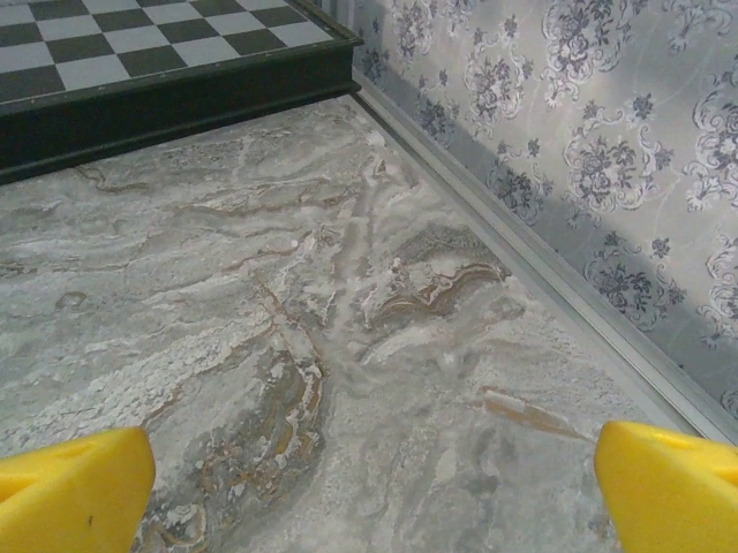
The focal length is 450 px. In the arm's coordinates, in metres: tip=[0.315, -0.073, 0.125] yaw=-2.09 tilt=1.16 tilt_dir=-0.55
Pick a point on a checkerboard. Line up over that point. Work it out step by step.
Checkerboard: at (150, 58)
Spot straight below the gripper: (361, 550)
Gap right in the picture ≈ -0.153 m
Gap up in the picture ≈ 0.301 m
Picture right, in the arm's axes = (cos(yaw), sin(yaw)) = (cos(-2.09), sin(-2.09)) = (-0.496, -0.868)
Picture up, in the arm's axes = (-sin(yaw), cos(yaw)) = (0.868, -0.496)
Move = gap right × picture right + gap up × picture up = -0.153 × (-0.496, -0.868) + 0.301 × (0.868, -0.496) = (0.337, -0.016) m
New position = tip + move = (0.315, -0.073) + (0.337, -0.016) = (0.652, -0.089) m
Distance to move = √(0.337² + (-0.016)²) = 0.337 m
Lined up before the move (within 0.02 m)? 0.337 ≥ 0.02, so no
